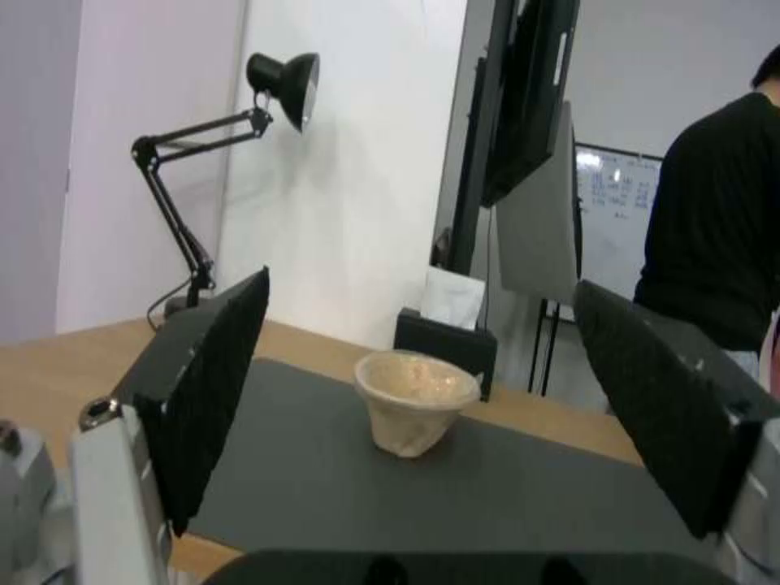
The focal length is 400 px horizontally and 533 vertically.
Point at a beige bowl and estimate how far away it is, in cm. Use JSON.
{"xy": [421, 405], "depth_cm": 42.6}
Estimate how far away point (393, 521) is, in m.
0.363
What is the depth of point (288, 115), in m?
0.784
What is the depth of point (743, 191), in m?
1.139
